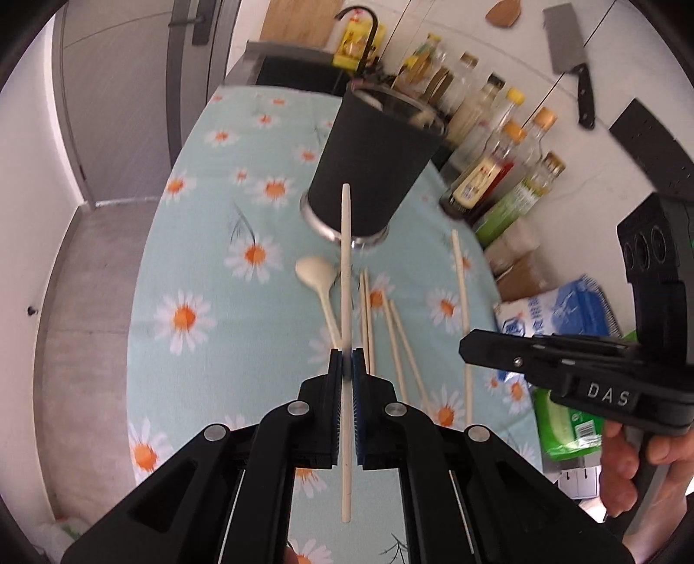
The spot at (447, 351) has a depth from the camera of 11.3 inches.
The spot at (333, 393) has a depth from the camera of 3.6 inches.
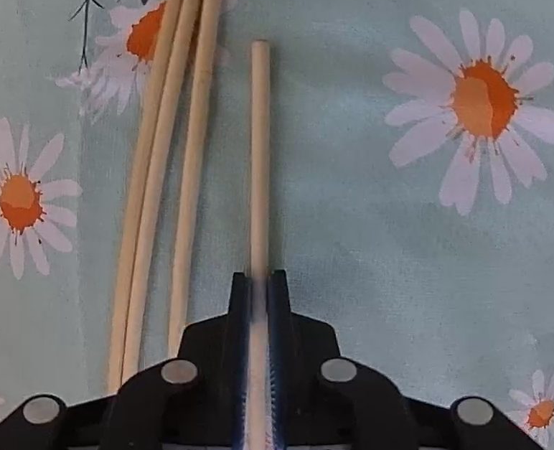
The spot at (433, 291) has a depth from the camera of 5.1 inches.
The spot at (413, 418) has a depth from the camera of 3.0 inches.
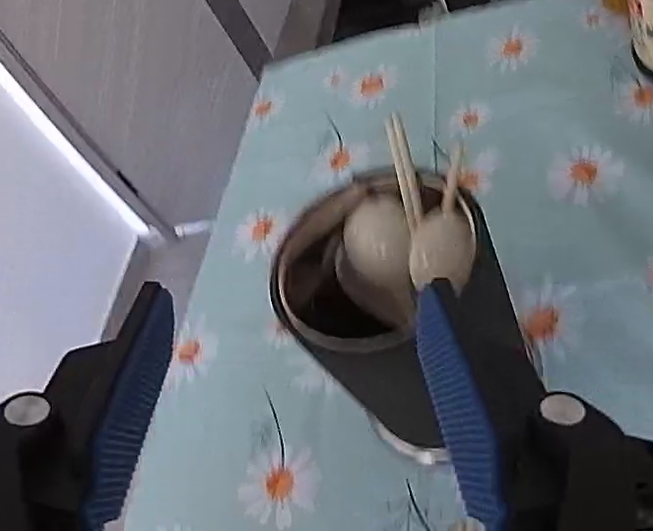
The spot at (381, 298) has a depth from the camera of 13.1 inches.
The spot at (608, 395) has a depth from the camera of 13.7 inches.
